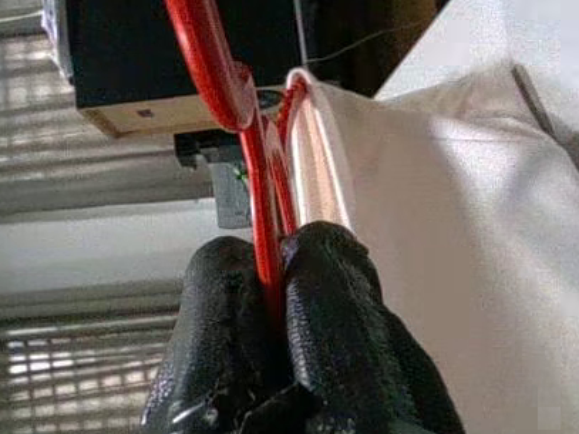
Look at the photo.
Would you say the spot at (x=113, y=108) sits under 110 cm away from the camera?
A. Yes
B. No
A.
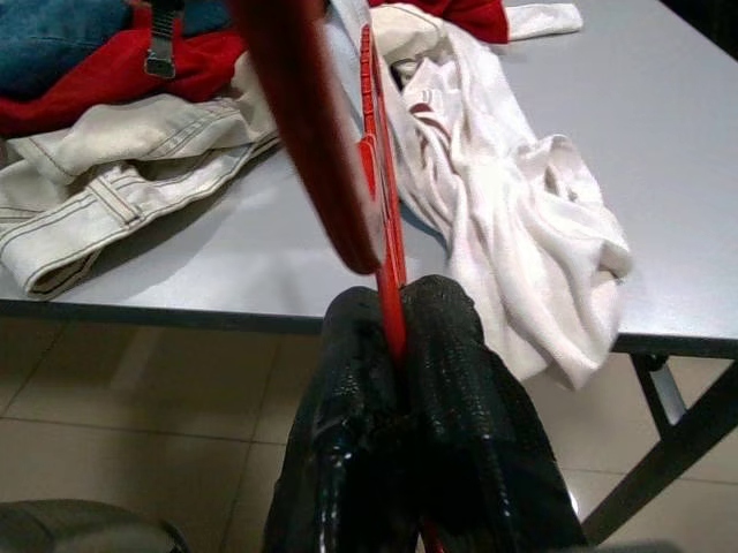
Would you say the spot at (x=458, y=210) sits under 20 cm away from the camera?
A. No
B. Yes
A.
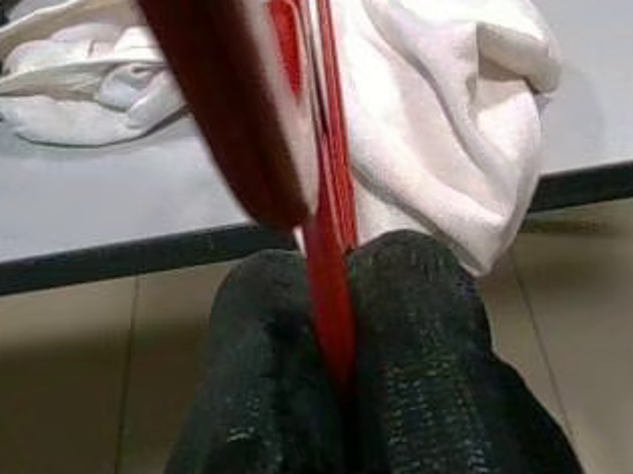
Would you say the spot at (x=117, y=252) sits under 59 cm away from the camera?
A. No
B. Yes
B.
